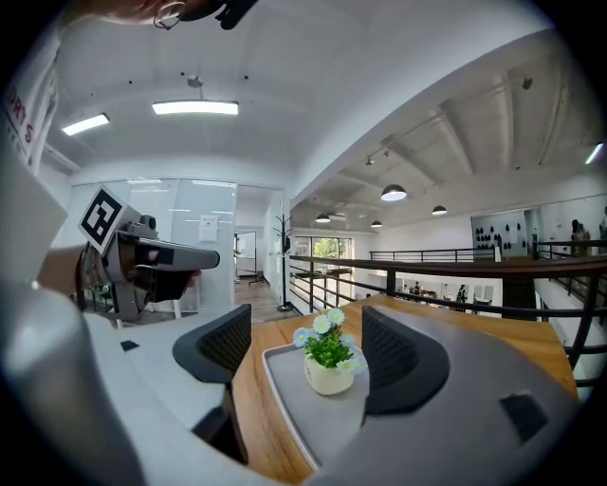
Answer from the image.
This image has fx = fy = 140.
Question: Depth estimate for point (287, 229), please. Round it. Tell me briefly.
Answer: About 267 centimetres from the camera.

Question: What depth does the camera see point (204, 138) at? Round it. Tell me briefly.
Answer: 213 centimetres or so.

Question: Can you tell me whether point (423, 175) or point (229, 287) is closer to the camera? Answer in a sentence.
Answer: Point (229, 287) is closer to the camera.

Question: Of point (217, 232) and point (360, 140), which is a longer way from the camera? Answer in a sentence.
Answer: My answer is point (217, 232).

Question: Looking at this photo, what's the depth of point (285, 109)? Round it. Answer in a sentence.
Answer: It's about 206 centimetres away.

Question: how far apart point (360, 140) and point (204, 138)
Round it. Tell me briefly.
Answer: roughly 289 centimetres

